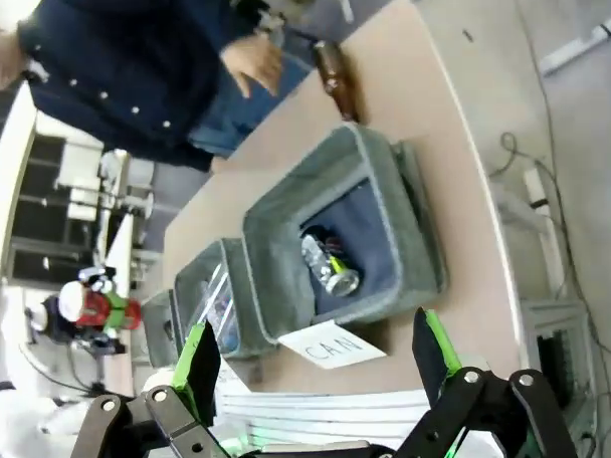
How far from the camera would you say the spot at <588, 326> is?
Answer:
~79.5 cm
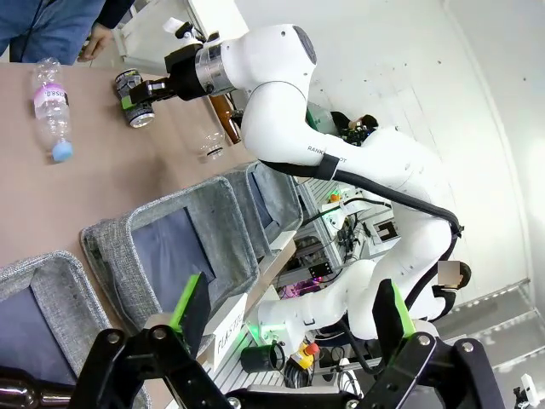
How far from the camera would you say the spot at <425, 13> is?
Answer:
~255.5 cm
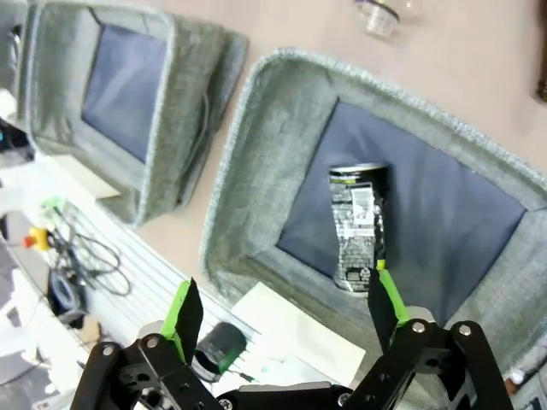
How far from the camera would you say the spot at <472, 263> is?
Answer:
~25.6 cm
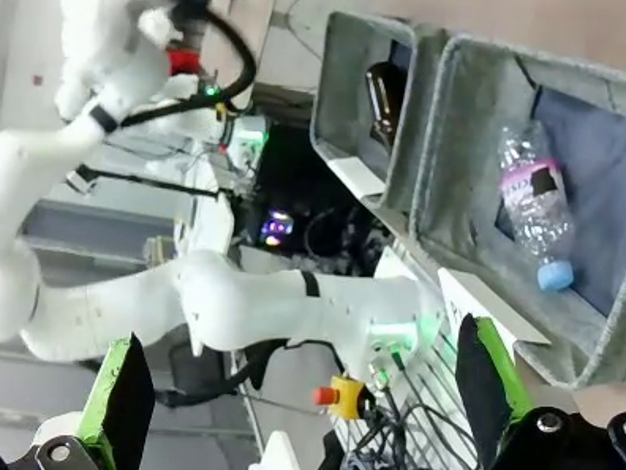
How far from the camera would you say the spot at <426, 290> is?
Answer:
~92.9 cm
